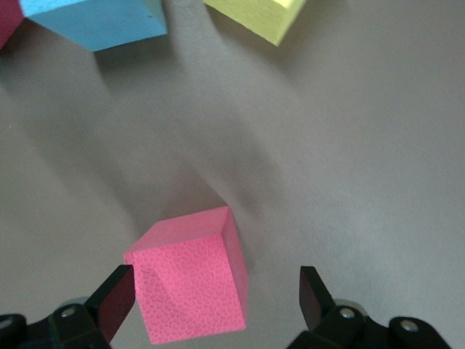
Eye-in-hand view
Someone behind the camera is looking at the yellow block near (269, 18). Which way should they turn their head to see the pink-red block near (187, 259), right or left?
left
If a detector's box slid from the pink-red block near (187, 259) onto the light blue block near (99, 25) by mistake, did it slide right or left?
left
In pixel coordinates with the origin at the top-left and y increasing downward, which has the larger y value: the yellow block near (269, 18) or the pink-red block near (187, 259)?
the pink-red block
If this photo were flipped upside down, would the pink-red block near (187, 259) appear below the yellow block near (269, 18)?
no
